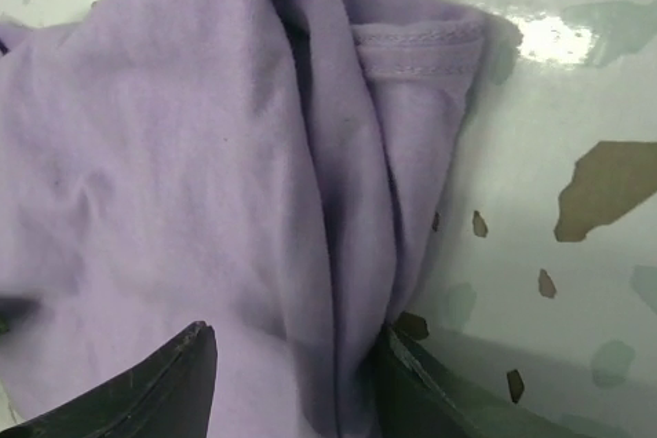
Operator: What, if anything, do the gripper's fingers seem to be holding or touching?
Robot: The fingers seem to be touching or closing around folds of the lavender cloth.
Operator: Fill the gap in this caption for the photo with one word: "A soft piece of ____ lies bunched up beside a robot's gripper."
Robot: Fabric
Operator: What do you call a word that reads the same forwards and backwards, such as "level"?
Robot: A palindrome
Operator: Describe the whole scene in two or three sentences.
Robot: A lavender piece of cloth with long folds and a stitched edge covers much of the view. It lies on a shiny, pale surface speckled with brown and grey-green patches. Two dark gripper fingers reach in from the bottom, and a bright reflection shows at the top right.
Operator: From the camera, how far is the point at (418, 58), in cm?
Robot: 11.5 cm
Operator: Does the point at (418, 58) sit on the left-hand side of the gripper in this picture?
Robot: no
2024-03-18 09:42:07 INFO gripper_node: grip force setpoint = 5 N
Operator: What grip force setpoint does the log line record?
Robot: The log line records a grip force setpoint of 5 N.
